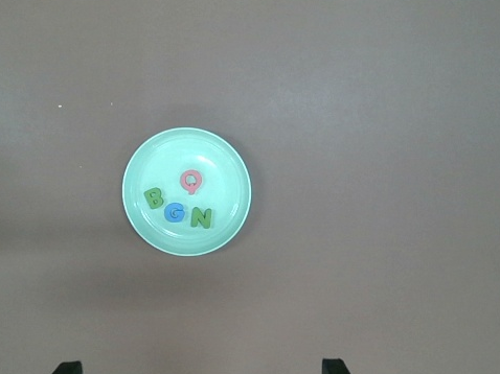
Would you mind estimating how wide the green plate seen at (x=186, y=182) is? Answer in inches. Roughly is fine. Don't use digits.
Eight inches

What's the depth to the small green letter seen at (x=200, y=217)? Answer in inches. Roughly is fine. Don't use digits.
Twenty-five inches

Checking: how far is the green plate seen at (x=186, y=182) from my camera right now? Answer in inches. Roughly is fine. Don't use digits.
Twenty-five inches

